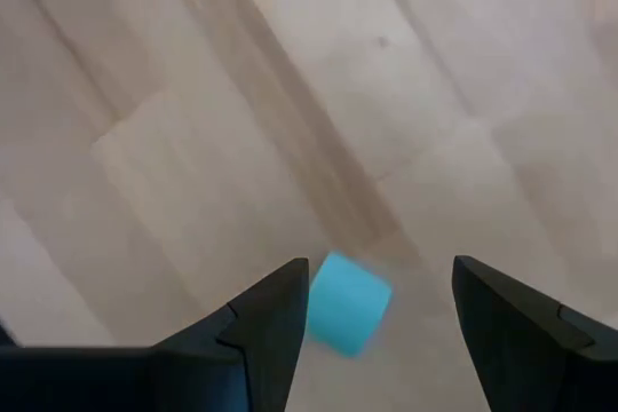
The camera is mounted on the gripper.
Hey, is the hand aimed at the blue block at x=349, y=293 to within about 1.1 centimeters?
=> nope
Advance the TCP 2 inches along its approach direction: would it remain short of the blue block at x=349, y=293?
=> nope
